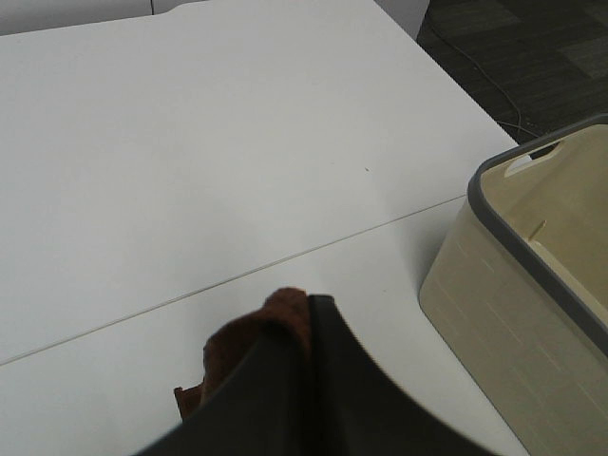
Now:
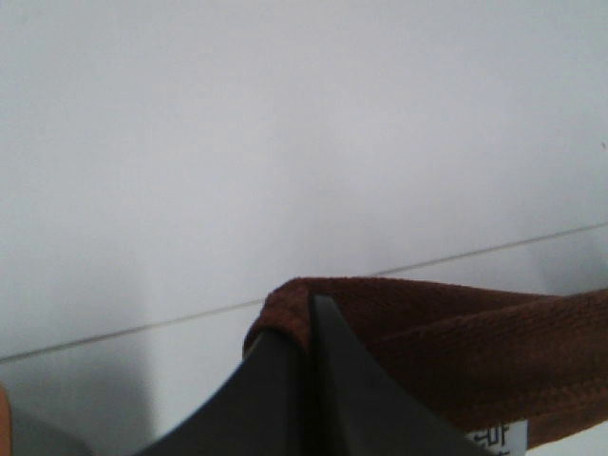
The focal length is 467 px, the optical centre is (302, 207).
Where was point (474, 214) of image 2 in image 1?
[266, 234]
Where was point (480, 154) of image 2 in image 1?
[270, 183]
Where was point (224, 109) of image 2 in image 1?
[27, 164]
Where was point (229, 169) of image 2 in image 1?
[33, 221]
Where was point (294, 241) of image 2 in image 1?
[101, 281]
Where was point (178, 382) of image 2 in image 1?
out of view
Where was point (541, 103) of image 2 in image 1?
[318, 136]
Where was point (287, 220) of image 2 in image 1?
[94, 262]
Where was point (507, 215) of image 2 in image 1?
[292, 231]
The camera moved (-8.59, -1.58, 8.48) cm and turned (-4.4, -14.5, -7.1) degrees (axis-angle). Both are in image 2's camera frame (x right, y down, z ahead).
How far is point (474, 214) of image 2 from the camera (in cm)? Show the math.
Match in image 1: (266, 234)
Lens distortion: small
Without the rotation = (266, 234) rotated by (4.4, 14.5, 7.1) degrees = (384, 201)
Parallax in x = 384 − 474 = -90 px
Pixels from centre = 384 − 302 = 82 px
Depth = (focal length × move right − pixels from centre × move ahead) ÷ parallax = (467 × (-8.59) − 82 × 8.48) ÷ (-90) = (-4011.53 − 695.36) ÷ (-90) = -4706.89 ÷ (-90) = 52.3 cm
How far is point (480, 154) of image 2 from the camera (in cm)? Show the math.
Match in image 1: (270, 183)
Lens distortion: small
Without the rotation = (270, 183) rotated by (4.4, 14.5, 7.1) degrees = (395, 150)
Parallax in x = 395 − 480 = -85 px
Pixels from centre = 395 − 302 = 93 px
Depth = (focal length × move right − pixels from centre × move ahead) ÷ parallax = (467 × (-8.59) − 93 × 8.48) ÷ (-85) = (-4011.53 − 788.64) ÷ (-85) = -4800.17 ÷ (-85) = 56.5 cm
